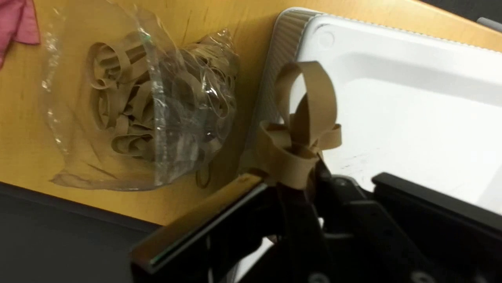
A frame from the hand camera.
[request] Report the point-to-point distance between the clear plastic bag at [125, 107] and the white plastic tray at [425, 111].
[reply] 295 millimeters
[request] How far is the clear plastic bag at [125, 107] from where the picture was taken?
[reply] 301 millimeters
